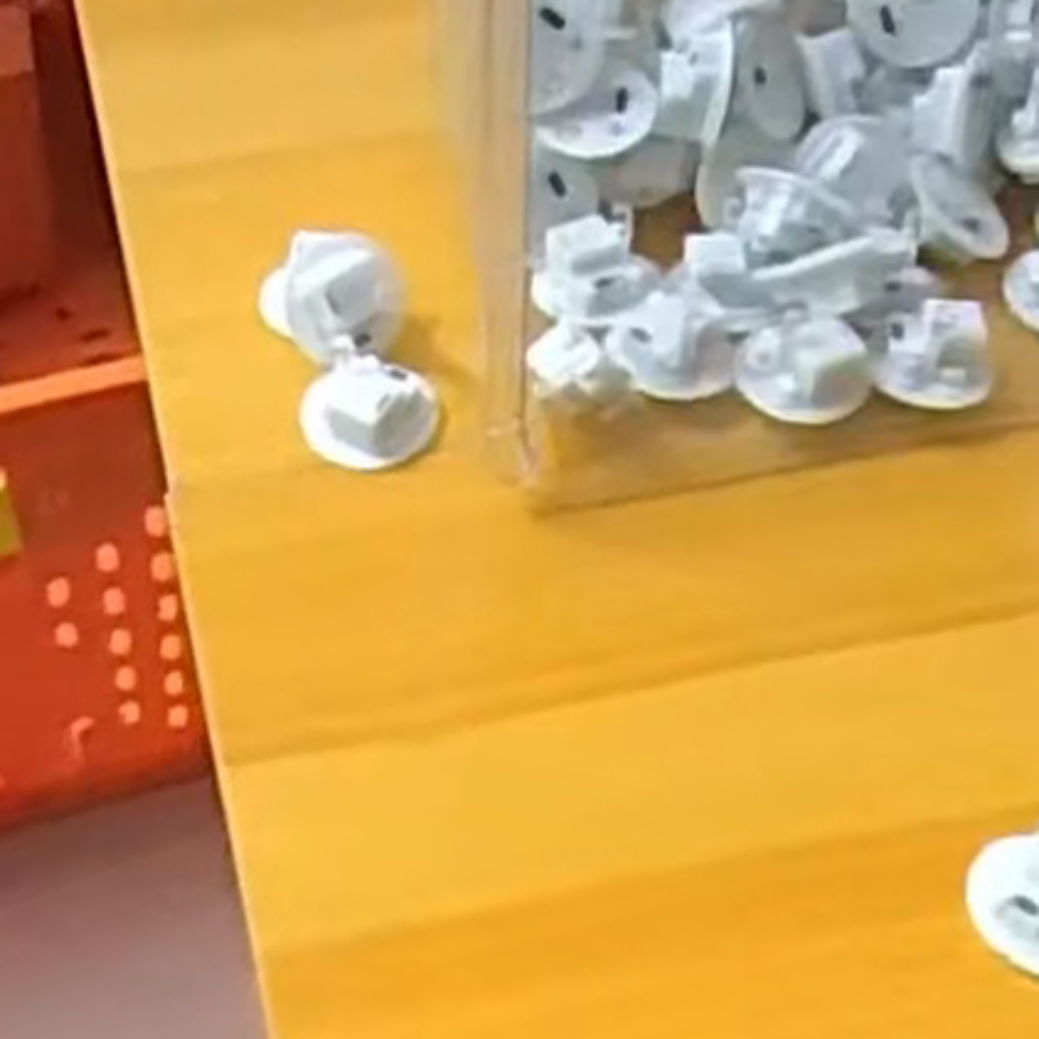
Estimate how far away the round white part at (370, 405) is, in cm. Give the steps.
Endpoints: (297, 412), (441, 412)
Actual size ≈ 3.5 cm
Size in pixels = 441 − 297 = 144 px
Focal length ≈ 1960 px
Depth = focal length × actual size / size in pixels = 1960 × 3.5 / 144 = 47.6 cm
